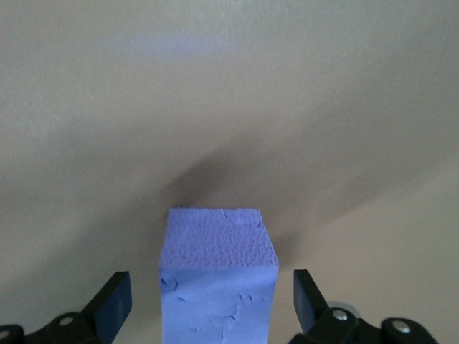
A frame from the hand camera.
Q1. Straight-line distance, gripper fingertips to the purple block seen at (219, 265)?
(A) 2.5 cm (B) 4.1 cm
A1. B

